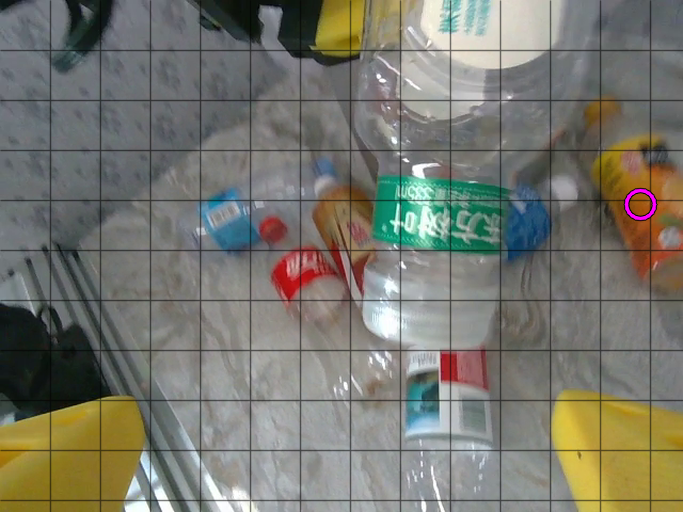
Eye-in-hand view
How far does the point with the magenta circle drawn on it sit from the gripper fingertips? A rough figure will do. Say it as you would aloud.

Three hundred fifty-six millimetres

